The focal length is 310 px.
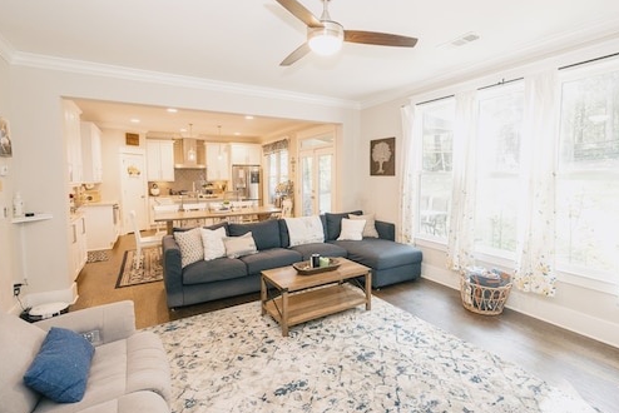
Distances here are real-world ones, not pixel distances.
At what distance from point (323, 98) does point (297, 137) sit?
233 cm

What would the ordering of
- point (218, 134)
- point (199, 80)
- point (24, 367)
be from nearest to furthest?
point (24, 367), point (199, 80), point (218, 134)

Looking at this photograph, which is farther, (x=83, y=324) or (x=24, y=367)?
(x=83, y=324)

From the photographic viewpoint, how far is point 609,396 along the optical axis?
2.02 metres

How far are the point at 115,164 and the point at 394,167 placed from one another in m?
6.72

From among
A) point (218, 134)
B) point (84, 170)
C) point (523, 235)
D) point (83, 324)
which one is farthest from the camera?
point (218, 134)

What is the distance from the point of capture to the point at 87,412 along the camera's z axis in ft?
4.49

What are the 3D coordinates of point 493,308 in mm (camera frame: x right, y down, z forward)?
(1950, 1074, 3192)

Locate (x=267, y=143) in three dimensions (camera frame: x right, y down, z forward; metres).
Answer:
(-1.21, -1.88, 9.02)

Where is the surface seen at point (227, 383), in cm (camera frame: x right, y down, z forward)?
(-58, 126, 226)

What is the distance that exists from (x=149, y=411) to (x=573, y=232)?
12.0 feet

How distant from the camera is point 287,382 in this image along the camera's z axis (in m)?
2.26

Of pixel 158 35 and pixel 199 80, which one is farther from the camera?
pixel 199 80

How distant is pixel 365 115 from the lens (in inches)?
215

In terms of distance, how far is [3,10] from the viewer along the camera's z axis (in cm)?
252

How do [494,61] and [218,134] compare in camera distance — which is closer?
[494,61]

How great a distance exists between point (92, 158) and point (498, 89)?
6.84 meters

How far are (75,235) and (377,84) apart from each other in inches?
192

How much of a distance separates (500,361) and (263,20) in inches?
134

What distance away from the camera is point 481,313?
3232 mm

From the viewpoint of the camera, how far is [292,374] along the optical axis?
7.66ft

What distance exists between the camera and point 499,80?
10.8ft

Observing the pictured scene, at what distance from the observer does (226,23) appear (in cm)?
262
